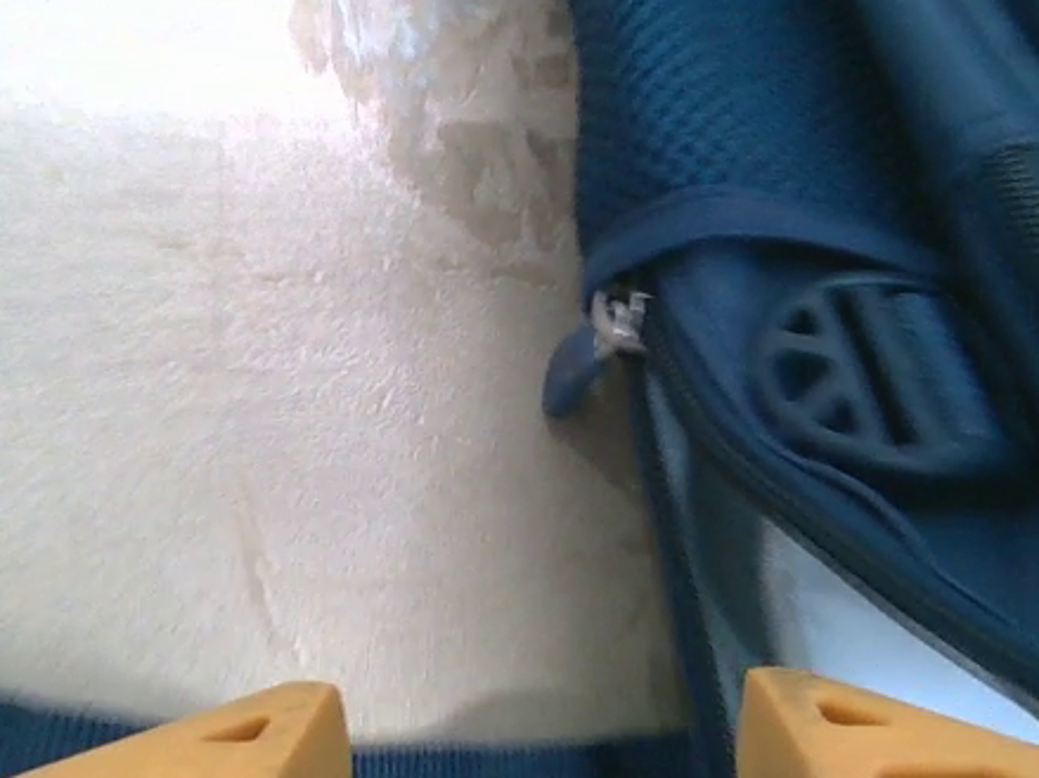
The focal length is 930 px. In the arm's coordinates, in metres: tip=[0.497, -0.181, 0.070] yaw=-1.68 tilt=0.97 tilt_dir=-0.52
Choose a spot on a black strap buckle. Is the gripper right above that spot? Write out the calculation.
Black strap buckle: pixel (865, 379)
Spot straight below the gripper: (373, 741)
Gap right in the image ≈ 0.040 m
Gap up in the image ≈ 0.043 m
Image right, in the arm's axes = (cos(yaw), sin(yaw)) = (cos(-1.68), sin(-1.68)) = (-0.109, -0.994)
Image up, in the arm's axes = (-sin(yaw), cos(yaw)) = (0.994, -0.109)
Move = gap right × image right + gap up × image up = 0.040 × (-0.109, -0.994) + 0.043 × (0.994, -0.109) = (0.038, -0.044) m
New position = tip + move = (0.497, -0.181) + (0.038, -0.044) = (0.535, -0.225) m
Length of the move = √(0.038² + (-0.044)²) = 0.058 m
Lined up (within 0.02 m)? 0.058 ≥ 0.02, so no
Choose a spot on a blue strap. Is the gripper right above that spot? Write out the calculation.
Blue strap: pixel (708, 214)
Spot straight below the gripper: (373, 741)
Gap right in the image ≈ 0.018 m
Gap up in the image ≈ 0.062 m
Image right, in the arm's axes = (cos(yaw), sin(yaw)) = (cos(-1.68), sin(-1.68)) = (-0.109, -0.994)
Image up, in the arm's axes = (-sin(yaw), cos(yaw)) = (0.994, -0.109)
Move = gap right × image right + gap up × image up = 0.018 × (-0.109, -0.994) + 0.062 × (0.994, -0.109) = (0.060, -0.025) m
New position = tip + move = (0.497, -0.181) + (0.060, -0.025) = (0.557, -0.206) m
Length of the move = √(0.060² + (-0.025)²) = 0.065 m
Lined up (within 0.02 m)? 0.065 ≥ 0.02, so no
